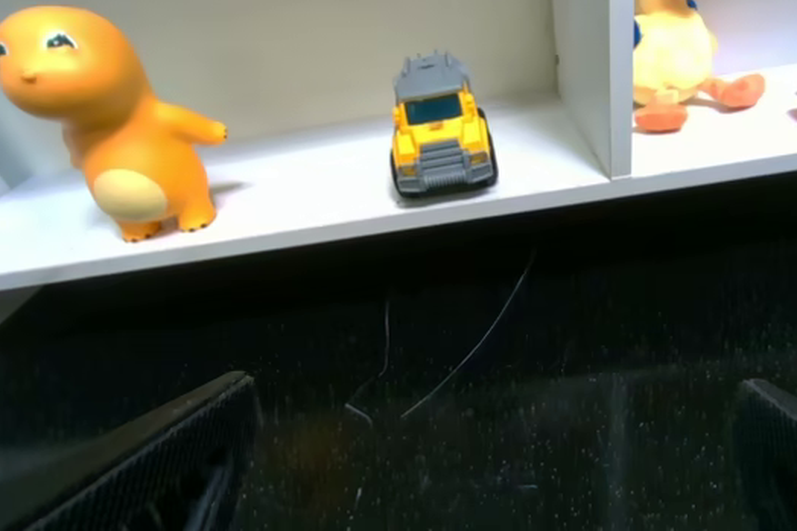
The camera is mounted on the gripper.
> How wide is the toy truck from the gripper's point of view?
About 5.3 cm
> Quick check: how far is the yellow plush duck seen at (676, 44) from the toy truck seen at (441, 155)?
About 17.7 cm
